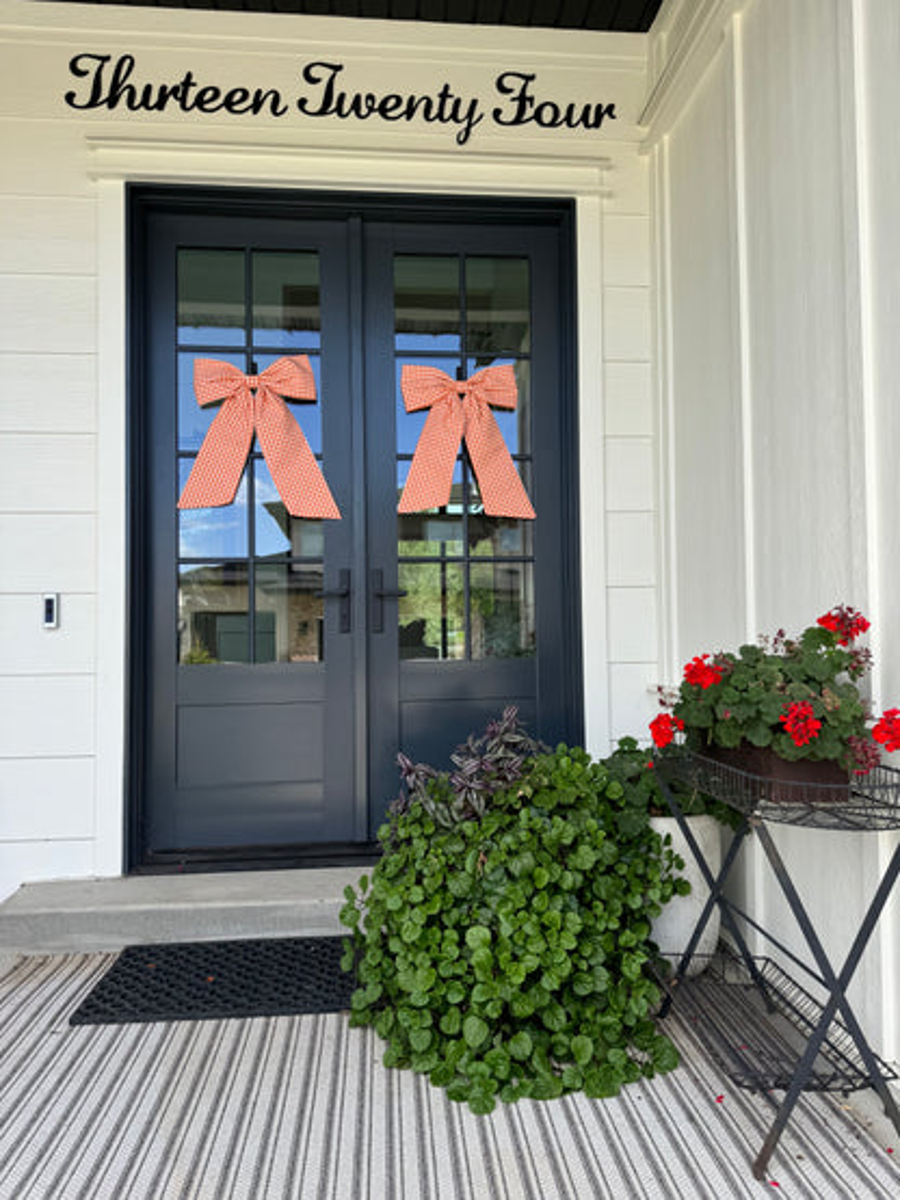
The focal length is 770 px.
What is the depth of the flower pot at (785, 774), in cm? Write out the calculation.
Edges: (702, 755), (850, 786)
Real size ~ 28.5 cm
Size in pixels = sqrt((850 - 702)**2 + (786 - 755)**2) = 151 px
Distance from the camera = focal length * real size / size in pixels = 770 * 28.5 / 151 = 145.3 cm
